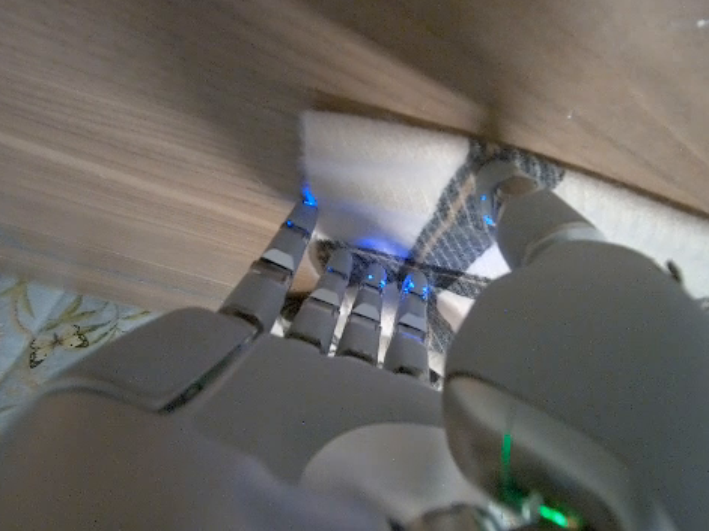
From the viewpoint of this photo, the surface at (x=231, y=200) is 0.210 m away.
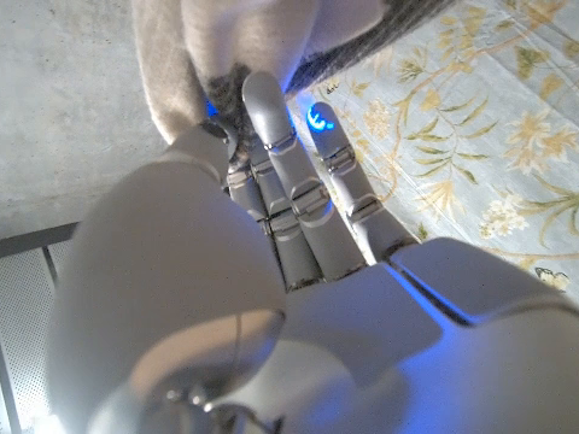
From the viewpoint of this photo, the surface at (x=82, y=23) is 0.783 m away.
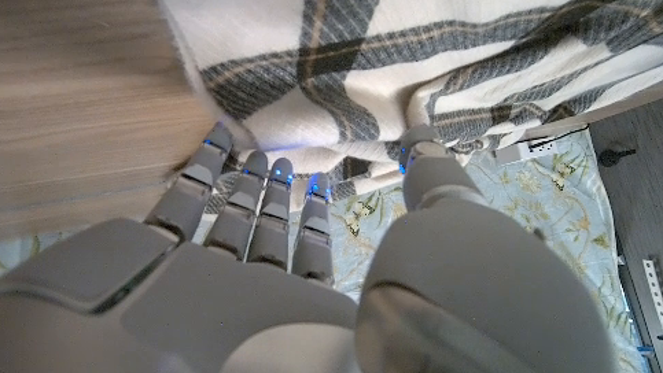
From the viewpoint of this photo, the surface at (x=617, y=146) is 1.872 m away.
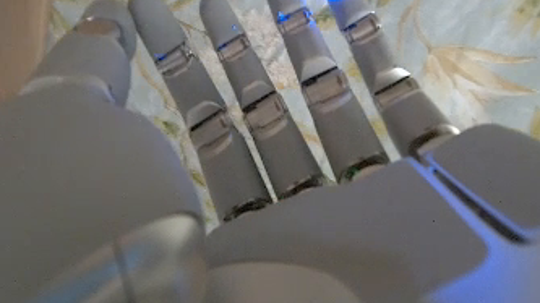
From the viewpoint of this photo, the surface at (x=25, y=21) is 0.394 m away.
